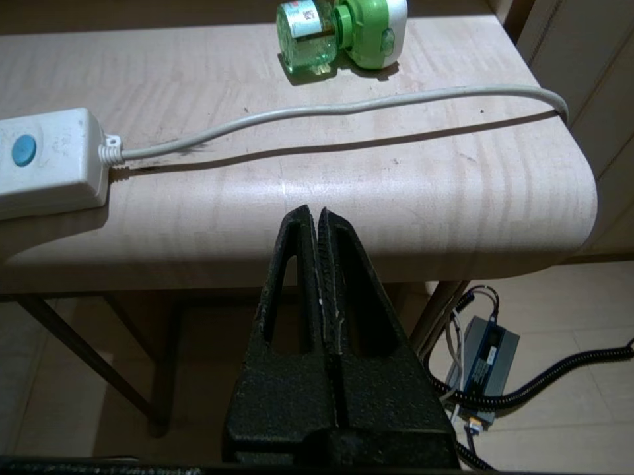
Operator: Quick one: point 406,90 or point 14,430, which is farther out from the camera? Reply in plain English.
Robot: I think point 14,430.
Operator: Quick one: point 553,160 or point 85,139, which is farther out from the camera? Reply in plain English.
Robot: I think point 553,160.
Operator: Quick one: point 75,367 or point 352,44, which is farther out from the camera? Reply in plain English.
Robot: I think point 75,367.
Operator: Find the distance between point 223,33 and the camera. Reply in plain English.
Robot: Approximately 0.350 m.
